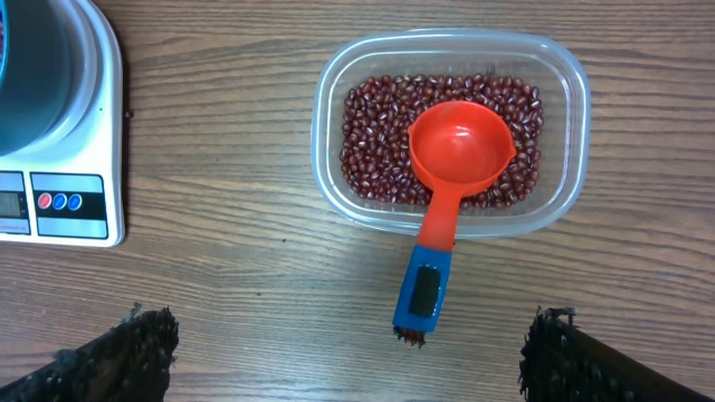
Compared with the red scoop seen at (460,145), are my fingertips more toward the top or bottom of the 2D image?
The fingertips are closer to the bottom edge than the red scoop seen at (460,145).
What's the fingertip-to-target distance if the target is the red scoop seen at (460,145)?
The gap from the gripper tips to the red scoop seen at (460,145) is around 187mm.
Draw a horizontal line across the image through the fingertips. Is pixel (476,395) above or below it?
In the image, pixel (476,395) is below the fingertips.
